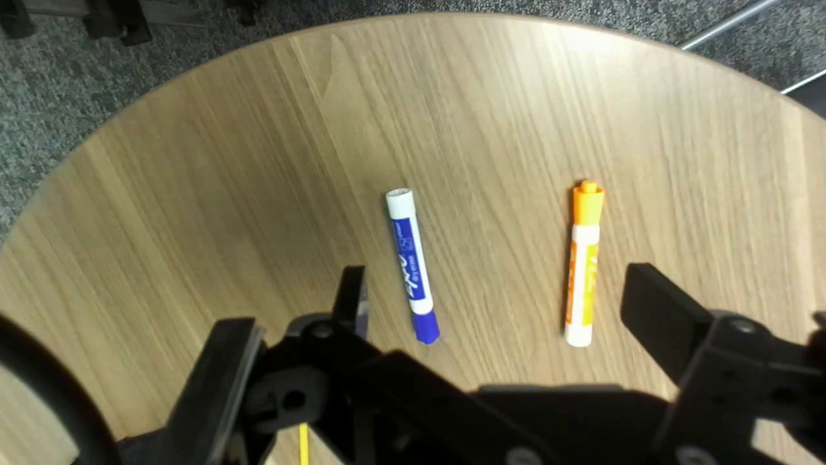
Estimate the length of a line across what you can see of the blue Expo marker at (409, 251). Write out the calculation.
True size ≈ 12.3 cm
Edges: (397, 188), (427, 344)
Size in the image = √((427 - 397)² + (344 - 188)²) = 159 px
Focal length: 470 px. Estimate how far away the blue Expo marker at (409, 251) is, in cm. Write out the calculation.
Depth = focal length × true size / size in the image = 470 × 12.3 / 159 = 36.4 cm
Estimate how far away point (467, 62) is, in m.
0.303
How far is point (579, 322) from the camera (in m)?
0.349
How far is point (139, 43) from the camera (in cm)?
102.0
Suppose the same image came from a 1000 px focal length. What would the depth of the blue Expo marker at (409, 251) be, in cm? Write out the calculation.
Depth = focal length × true size / size in the image = 1000 × 12.3 / 159 = 77.4 cm
